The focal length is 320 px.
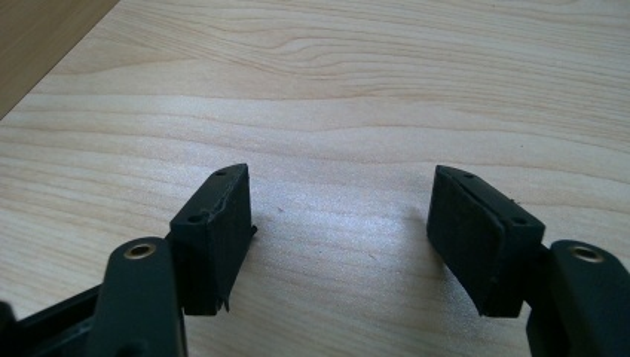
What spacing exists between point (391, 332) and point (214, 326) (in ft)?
0.166

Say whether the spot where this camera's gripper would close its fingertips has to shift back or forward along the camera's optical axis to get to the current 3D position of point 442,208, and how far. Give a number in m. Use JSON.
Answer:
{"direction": "back", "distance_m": 0.028}

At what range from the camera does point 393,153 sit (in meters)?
0.121

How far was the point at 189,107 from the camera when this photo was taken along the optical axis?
13.2 cm

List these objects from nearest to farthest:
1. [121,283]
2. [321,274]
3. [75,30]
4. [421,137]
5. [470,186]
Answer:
[121,283] < [470,186] < [321,274] < [421,137] < [75,30]

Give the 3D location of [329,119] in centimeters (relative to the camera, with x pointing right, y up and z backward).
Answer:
(0.6, 2.3, -12.9)

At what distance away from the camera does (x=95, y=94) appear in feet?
0.443

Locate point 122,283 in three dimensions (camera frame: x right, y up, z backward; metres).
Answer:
(-0.033, -0.018, -0.055)

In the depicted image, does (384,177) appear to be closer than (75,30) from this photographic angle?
Yes

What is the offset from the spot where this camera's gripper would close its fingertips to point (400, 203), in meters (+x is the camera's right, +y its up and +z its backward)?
(0.021, -0.002, 0.001)

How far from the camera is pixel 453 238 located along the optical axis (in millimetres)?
80

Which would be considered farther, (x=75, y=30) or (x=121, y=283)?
(x=75, y=30)

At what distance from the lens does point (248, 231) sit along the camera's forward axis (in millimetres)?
100

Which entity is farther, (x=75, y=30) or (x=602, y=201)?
(x=75, y=30)

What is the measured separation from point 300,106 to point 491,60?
90mm

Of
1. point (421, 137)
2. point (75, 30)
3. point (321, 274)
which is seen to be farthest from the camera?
point (75, 30)

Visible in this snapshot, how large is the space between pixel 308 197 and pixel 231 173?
0.110 ft

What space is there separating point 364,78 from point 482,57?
0.057 meters

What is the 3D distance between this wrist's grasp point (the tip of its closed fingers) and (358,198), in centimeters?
0.7

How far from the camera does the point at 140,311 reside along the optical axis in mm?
49

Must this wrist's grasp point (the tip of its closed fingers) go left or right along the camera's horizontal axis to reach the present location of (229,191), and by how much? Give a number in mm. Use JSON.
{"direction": "left", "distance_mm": 29}

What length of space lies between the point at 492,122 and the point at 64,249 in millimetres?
160

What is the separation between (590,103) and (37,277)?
0.698ft

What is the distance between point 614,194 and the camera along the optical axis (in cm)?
11.3

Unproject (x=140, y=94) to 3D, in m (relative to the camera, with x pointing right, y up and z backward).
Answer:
(-0.073, 0.035, -0.135)

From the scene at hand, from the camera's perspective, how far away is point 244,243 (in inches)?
3.61

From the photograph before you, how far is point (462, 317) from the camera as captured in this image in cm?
9.4
